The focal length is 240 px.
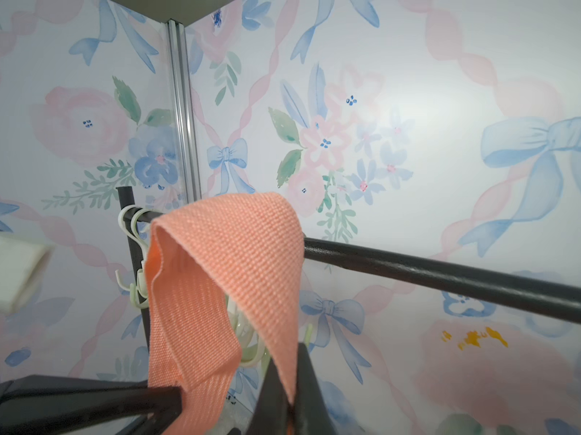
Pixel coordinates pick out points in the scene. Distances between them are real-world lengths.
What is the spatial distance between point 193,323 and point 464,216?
346 millimetres

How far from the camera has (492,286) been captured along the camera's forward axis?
4.85 inches

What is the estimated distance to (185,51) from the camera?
59.7 cm

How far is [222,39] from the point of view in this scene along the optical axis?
529 mm

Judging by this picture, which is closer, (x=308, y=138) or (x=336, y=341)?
(x=308, y=138)

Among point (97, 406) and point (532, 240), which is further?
point (532, 240)

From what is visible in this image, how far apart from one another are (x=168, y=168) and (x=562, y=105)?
70.1 cm

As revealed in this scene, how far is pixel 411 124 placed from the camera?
34.4cm

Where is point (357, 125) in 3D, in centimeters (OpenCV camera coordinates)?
(10.8, -13.8, 39.1)

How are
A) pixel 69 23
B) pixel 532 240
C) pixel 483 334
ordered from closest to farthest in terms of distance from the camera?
pixel 532 240
pixel 483 334
pixel 69 23

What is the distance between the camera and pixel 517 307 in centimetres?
11.8

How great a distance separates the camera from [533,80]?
264 millimetres

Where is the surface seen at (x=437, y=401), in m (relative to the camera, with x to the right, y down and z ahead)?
(0.231, 0.271, 0.378)

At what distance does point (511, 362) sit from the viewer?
0.31 m

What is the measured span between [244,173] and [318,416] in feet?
1.74

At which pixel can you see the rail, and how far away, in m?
[491, 287], 0.123 m

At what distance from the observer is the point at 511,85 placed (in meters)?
0.28

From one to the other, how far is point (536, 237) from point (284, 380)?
363mm
